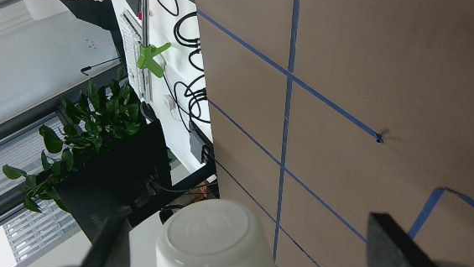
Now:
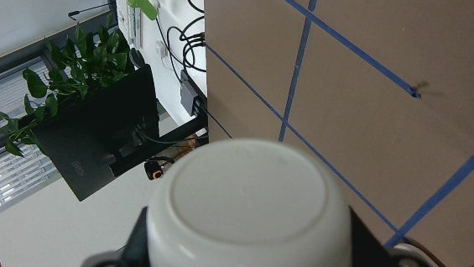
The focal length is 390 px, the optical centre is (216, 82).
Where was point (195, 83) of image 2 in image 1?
[202, 132]
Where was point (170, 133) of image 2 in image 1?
[183, 181]
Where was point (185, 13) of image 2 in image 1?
[189, 71]
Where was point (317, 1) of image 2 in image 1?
[294, 64]
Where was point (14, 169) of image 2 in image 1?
[30, 225]
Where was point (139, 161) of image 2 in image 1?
[154, 211]
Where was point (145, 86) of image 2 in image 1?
[156, 139]
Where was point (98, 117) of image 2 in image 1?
[114, 172]
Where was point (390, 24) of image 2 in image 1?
[352, 83]
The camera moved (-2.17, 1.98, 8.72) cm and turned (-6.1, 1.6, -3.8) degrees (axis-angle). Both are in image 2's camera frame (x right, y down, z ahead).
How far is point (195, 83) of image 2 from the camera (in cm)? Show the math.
Match in image 1: (202, 132)
Lens distortion: small
Without the rotation = (202, 132) rotated by (6.1, -1.6, 3.8) degrees = (189, 89)
Disparity in x = 189 − 195 = -6 px, too small to triangulate
Depth by eye ≈ 117.1 cm
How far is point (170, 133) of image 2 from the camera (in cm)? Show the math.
Match in image 1: (183, 181)
Lens distortion: small
Without the rotation = (183, 181) rotated by (6.1, -1.6, 3.8) degrees = (168, 135)
Disparity in x = 168 − 170 = -2 px, too small to triangulate
Depth by eye ≈ 117.0 cm
